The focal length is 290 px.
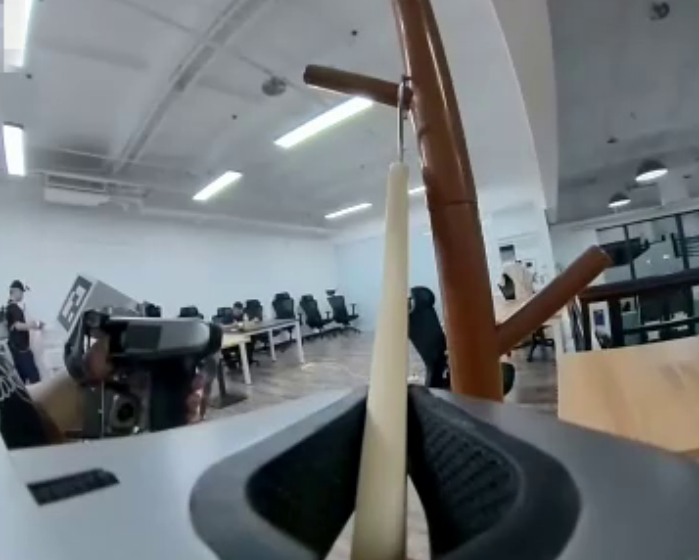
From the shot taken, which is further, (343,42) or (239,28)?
(343,42)

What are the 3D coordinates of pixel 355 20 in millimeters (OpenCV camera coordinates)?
(-25, -2268, 2037)

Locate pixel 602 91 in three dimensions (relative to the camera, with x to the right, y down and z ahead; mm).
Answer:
(3127, -2321, 2424)

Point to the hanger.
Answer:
[384, 322]

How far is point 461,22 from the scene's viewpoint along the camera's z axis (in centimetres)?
198.4

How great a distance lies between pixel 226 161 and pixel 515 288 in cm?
474.3

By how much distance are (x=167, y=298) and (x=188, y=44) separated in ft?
12.974

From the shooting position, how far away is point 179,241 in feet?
16.292

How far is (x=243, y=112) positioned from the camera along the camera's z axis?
334.7 centimetres

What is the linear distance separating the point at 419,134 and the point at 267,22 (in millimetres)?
2907

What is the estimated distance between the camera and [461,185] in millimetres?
162

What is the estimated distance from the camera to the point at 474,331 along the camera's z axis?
16.2 cm

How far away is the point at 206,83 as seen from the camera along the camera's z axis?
2703 millimetres

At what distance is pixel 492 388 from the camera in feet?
0.527

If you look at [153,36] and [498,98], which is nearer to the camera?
[153,36]

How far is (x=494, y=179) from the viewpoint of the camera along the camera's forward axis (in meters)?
4.904

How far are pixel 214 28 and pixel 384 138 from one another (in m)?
2.992

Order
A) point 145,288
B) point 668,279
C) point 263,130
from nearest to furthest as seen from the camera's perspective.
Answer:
1. point 668,279
2. point 263,130
3. point 145,288
